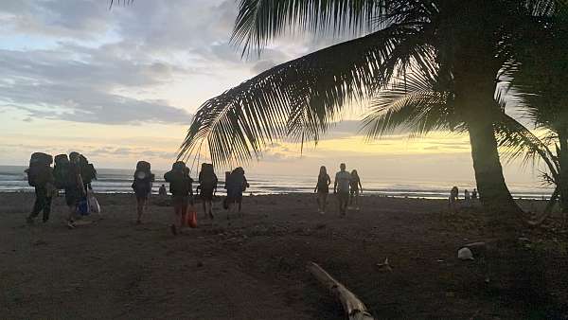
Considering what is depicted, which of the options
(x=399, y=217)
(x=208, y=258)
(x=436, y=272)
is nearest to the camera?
(x=436, y=272)

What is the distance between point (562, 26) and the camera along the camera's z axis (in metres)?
4.52

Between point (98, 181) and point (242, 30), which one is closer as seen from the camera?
point (242, 30)

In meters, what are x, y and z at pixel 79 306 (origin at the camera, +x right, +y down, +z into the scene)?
(-2.12, 1.52, 4.94)

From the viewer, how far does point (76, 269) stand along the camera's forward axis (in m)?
6.24

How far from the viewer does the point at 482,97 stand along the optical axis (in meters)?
5.44

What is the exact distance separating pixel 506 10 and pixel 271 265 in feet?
13.8

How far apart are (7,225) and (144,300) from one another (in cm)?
680

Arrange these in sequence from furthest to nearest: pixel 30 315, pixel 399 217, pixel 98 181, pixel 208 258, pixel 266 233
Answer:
pixel 98 181, pixel 399 217, pixel 266 233, pixel 208 258, pixel 30 315

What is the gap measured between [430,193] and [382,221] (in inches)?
1580

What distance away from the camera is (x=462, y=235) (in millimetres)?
8234

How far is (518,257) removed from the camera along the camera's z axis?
5484 millimetres

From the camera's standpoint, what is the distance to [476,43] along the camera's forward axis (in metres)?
5.28

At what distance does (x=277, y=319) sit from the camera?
4770mm

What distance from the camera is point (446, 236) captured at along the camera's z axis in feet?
26.6

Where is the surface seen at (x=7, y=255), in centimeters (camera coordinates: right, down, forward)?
(-410, 141, 704)

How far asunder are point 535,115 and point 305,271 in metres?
3.53

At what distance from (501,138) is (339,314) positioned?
5091mm

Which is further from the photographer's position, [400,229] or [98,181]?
[98,181]

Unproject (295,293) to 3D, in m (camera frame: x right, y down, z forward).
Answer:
(0.14, 1.56, 5.57)

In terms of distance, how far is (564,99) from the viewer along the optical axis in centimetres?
467

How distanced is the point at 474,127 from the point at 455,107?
0.73 metres

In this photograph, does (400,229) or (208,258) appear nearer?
(208,258)
